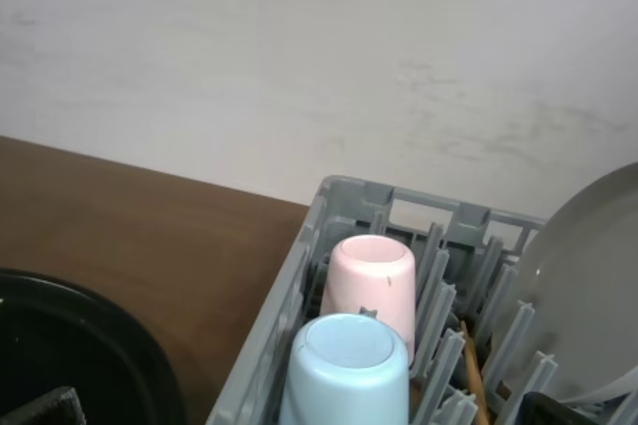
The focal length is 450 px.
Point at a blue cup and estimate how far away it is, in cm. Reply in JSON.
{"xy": [341, 402], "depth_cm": 21.0}
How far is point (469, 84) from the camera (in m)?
0.54
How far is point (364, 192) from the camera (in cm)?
46.6
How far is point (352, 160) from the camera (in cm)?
60.6
